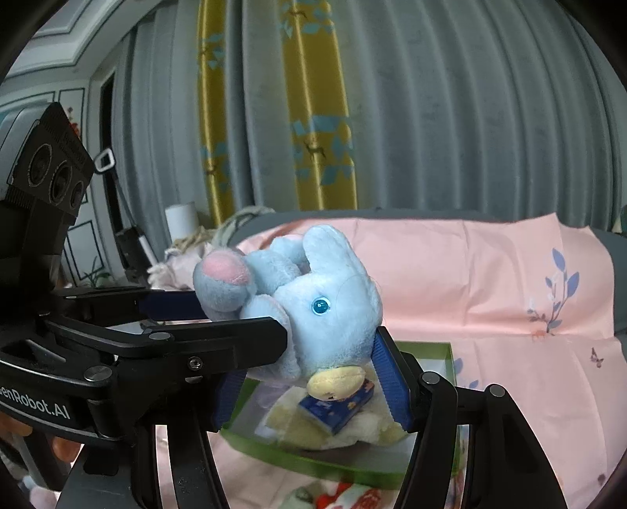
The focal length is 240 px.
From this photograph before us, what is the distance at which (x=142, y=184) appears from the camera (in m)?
1.217

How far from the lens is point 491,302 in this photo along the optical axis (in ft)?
1.258

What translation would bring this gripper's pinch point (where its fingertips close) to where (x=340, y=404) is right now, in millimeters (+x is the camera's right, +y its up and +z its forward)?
(29, -101, 87)

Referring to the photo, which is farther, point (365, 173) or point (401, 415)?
point (365, 173)

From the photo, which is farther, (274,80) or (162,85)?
(162,85)

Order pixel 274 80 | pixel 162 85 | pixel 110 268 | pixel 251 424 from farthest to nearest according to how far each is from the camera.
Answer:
pixel 110 268, pixel 162 85, pixel 274 80, pixel 251 424

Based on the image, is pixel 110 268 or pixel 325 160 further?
pixel 110 268

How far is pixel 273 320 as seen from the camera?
86mm

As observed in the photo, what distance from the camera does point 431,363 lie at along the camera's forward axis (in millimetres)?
309

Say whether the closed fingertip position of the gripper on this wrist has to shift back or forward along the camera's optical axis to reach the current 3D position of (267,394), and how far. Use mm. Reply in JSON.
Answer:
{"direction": "forward", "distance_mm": 165}

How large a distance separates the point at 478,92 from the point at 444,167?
1.187 feet

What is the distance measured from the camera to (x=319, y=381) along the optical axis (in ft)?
0.325

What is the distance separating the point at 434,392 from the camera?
65 millimetres

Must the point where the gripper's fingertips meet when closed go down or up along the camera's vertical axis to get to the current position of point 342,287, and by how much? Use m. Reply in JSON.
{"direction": "up", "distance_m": 0.028}

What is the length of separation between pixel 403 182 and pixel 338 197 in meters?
0.254

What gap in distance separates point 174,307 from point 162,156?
139.7 centimetres

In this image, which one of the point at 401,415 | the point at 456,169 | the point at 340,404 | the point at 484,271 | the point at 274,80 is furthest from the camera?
the point at 274,80

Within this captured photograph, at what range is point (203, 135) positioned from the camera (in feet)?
3.119

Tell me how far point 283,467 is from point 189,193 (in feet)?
4.158

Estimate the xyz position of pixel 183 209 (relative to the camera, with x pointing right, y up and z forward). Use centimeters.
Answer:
(-57.6, 26.6, 96.7)

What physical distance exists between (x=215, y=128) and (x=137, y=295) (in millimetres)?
1096

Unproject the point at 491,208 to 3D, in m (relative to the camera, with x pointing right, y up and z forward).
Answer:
(0.680, 0.225, 0.704)

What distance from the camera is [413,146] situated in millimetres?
736

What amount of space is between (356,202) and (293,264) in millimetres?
850

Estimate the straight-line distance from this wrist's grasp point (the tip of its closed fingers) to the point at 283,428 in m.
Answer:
0.186

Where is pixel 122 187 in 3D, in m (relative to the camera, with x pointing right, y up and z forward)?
(-1.319, 0.568, 1.245)

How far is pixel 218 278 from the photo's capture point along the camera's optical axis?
0.096 metres
